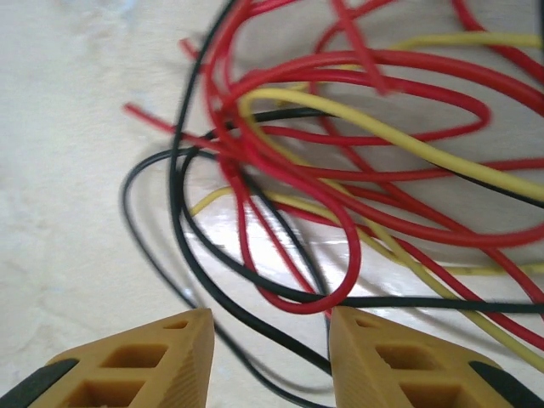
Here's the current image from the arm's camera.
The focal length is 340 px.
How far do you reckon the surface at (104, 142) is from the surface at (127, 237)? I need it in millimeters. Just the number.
48
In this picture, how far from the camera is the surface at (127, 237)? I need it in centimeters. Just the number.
16.8
